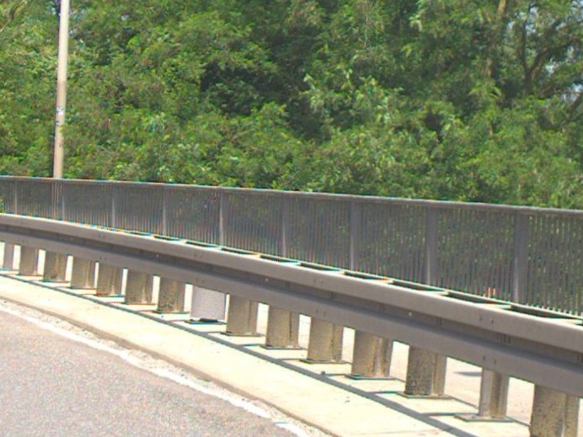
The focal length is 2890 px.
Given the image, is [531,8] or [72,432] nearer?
[72,432]

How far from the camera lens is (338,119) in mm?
44828

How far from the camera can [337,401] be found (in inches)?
655

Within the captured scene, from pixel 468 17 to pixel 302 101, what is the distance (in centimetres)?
269

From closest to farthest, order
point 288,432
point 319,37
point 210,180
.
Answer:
point 288,432 → point 210,180 → point 319,37

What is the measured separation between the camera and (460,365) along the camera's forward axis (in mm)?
16531

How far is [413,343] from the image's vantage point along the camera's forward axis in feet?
58.5

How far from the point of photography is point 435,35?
1744 inches

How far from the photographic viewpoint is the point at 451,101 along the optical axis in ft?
139

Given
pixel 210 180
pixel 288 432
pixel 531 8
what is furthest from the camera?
pixel 531 8

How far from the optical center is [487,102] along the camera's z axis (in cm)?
4408

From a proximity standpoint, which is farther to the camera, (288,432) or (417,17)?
(417,17)

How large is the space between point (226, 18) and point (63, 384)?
25175 mm

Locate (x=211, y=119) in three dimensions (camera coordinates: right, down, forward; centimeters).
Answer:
(-119, -145, 4268)

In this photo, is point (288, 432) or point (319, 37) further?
point (319, 37)

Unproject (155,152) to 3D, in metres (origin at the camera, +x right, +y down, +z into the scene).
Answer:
(-1.92, -0.92, 40.97)

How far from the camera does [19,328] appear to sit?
77.3 ft

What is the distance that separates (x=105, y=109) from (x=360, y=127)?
886 cm

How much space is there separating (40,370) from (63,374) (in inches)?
19.9

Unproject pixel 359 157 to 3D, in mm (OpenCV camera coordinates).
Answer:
(942, -853, 40457)

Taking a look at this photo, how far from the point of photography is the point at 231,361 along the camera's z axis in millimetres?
19610

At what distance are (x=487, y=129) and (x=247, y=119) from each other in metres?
3.59

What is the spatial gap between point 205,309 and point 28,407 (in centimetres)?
749
